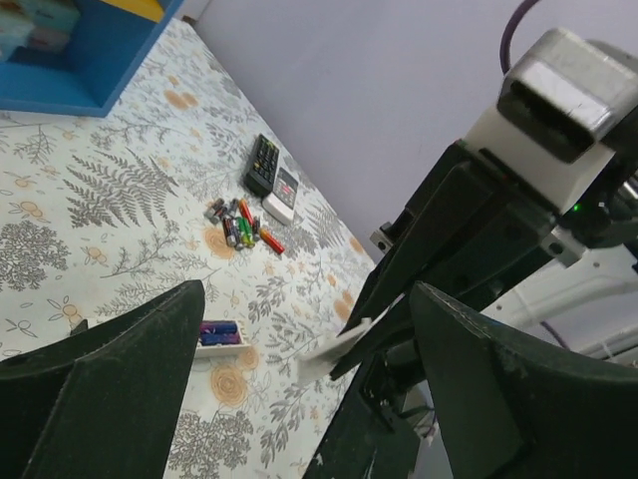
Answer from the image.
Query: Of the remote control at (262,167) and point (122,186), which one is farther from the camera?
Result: The remote control at (262,167).
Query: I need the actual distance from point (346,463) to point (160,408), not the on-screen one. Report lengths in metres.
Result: 0.357 metres.
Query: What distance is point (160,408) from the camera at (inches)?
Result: 4.3 inches.
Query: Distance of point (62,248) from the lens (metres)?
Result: 0.311 metres.
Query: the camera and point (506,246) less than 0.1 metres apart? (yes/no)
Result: No.
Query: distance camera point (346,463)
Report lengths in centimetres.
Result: 40.5 centimetres.
